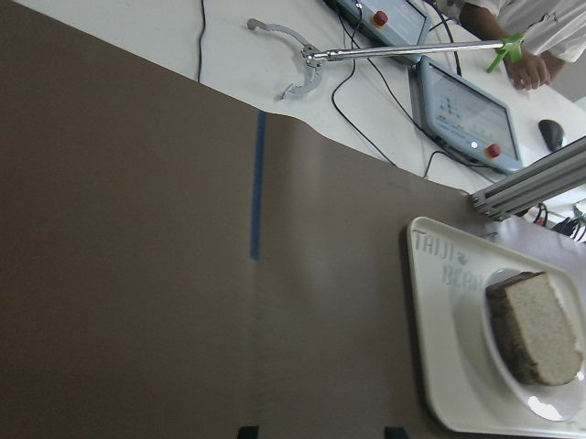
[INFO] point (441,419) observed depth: 463 millimetres
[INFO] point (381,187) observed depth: 580 millimetres
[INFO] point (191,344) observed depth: 367 millimetres
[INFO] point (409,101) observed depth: 883 millimetres
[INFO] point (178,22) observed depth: 616 millimetres
